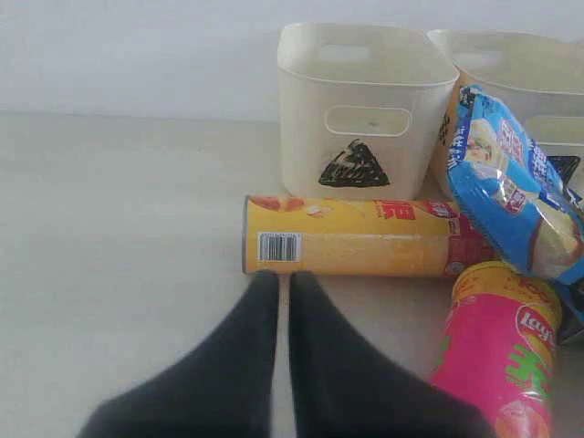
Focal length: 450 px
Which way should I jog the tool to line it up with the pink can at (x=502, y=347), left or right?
Right.
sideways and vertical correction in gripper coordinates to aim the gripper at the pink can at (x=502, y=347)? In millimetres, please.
Right: 115 millimetres and down: 92 millimetres.
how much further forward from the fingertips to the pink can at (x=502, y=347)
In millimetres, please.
~104 millimetres.
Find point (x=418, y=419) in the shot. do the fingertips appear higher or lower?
Higher.
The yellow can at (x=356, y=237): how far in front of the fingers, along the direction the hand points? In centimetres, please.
~20.6 centimetres.
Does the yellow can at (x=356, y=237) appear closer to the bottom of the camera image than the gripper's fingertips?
No.
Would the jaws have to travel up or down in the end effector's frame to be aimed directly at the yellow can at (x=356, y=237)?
Down.
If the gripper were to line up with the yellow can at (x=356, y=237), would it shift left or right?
Right.
